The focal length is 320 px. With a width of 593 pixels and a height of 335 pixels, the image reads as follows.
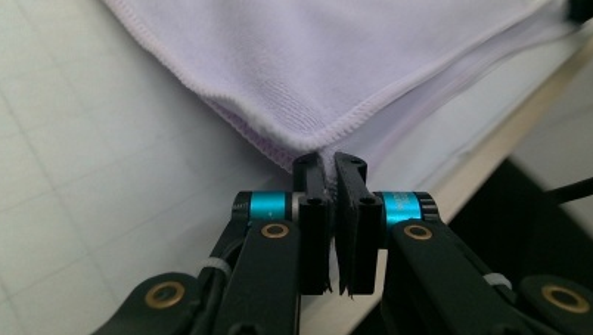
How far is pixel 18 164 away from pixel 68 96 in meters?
0.030

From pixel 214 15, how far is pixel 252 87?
0.043 meters

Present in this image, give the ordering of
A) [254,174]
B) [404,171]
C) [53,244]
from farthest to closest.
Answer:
1. [404,171]
2. [254,174]
3. [53,244]

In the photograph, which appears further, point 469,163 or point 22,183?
point 469,163

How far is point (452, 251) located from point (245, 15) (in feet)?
0.395

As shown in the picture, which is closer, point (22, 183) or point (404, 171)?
point (22, 183)

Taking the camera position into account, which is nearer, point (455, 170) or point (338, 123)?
point (338, 123)

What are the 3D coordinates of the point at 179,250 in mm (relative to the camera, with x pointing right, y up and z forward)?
(-37, -26, 101)

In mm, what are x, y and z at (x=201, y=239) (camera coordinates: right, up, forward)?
(-31, -24, 105)

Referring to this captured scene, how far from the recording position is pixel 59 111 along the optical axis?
0.364 feet

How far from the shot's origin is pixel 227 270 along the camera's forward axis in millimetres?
68

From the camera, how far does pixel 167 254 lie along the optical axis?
9.9 centimetres

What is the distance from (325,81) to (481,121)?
4.12 inches

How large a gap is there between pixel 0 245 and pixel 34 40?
0.266 feet

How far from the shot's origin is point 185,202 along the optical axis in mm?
109

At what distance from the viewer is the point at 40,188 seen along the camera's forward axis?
0.097 metres

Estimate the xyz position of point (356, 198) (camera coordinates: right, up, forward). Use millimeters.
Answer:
(15, -8, 78)

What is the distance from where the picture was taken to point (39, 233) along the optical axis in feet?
0.299

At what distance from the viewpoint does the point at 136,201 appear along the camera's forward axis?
10.4 cm

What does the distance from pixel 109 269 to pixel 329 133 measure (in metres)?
0.079

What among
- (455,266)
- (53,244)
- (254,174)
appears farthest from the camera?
(254,174)

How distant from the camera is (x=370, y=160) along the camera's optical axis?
0.136 meters

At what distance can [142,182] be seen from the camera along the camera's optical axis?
0.353 feet
